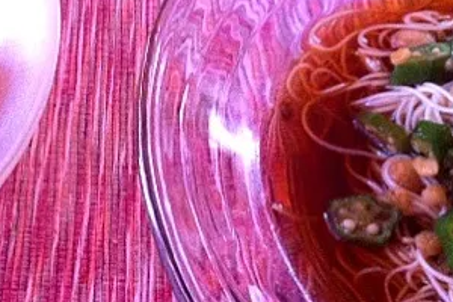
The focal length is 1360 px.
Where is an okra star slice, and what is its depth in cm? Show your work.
Pixel: (363, 219)
Opposite edges: (326, 215), (396, 225)
Span in the image = sqrt((396 - 326)^2 + (225 - 215)^2) = 71 px
Actual span: about 2.9 cm
Depth = focal length * actual span / span in the image = 1360 * 2.9 / 71 = 55.5 cm
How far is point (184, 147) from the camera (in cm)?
54.9
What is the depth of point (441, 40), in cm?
60.8
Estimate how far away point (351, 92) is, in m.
0.60
